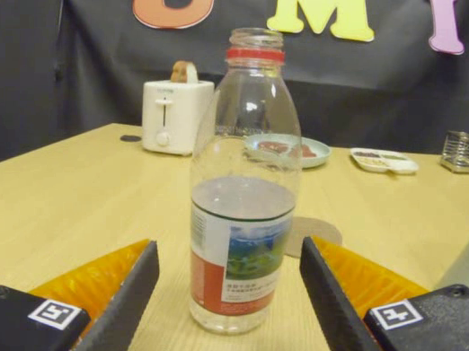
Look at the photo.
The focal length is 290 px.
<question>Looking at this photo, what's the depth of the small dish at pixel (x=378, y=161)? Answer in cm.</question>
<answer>59.1 centimeters</answer>
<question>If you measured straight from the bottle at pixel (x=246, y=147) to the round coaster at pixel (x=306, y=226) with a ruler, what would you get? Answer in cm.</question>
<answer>23.9 centimeters</answer>
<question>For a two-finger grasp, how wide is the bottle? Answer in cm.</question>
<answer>5.3 centimeters</answer>
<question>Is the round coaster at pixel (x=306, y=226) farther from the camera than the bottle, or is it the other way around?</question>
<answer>the round coaster</answer>
